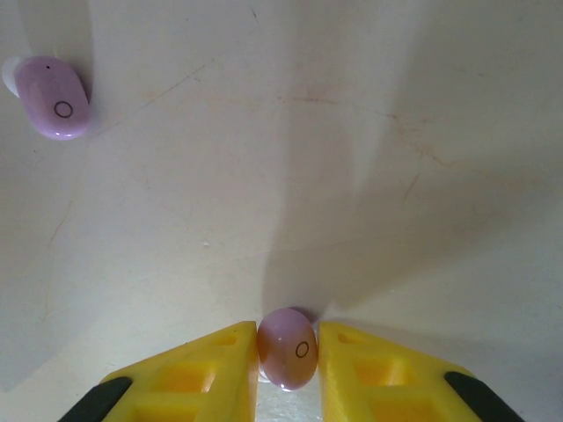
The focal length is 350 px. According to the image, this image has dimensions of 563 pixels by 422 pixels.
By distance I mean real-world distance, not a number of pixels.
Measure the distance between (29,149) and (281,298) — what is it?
0.323 ft

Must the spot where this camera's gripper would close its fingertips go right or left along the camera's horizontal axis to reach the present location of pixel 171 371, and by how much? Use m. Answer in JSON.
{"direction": "left", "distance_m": 0.024}

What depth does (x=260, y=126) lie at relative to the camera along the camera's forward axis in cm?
8.2

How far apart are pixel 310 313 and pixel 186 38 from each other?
0.254ft

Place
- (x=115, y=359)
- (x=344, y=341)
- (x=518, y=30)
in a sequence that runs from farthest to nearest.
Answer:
(x=115, y=359)
(x=344, y=341)
(x=518, y=30)

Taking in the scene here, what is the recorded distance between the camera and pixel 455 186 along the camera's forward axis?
0.233ft

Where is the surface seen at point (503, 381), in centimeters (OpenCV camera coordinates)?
(5.3, 4.1, 8.2)

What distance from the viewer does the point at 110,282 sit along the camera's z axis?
126 millimetres

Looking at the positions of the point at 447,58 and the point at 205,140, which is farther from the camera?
the point at 205,140

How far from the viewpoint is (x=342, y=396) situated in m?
0.059

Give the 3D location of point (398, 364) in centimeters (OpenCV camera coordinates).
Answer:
(2.4, 3.1, 7.0)

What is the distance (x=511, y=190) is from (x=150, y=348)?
128 millimetres

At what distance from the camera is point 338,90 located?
73 millimetres

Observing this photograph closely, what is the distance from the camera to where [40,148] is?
0.114 metres

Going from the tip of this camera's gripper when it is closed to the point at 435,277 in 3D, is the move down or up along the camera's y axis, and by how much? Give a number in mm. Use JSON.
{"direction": "up", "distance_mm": 19}

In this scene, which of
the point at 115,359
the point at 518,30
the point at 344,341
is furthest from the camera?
the point at 115,359

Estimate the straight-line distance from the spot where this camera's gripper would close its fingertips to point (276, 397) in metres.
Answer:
0.035

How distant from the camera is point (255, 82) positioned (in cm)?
7.9

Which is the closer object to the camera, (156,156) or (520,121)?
(520,121)

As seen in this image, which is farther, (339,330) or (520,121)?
(339,330)

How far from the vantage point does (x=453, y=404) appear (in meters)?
0.054

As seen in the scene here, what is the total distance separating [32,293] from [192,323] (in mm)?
85

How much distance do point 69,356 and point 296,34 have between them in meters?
0.167

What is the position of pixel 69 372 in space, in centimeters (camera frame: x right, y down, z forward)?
(-10.1, 7.7, 16.3)

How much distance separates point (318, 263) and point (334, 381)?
0.031 meters

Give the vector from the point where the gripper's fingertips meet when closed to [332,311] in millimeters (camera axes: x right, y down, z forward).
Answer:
(12, -7, 0)

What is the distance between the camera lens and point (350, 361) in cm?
6.9
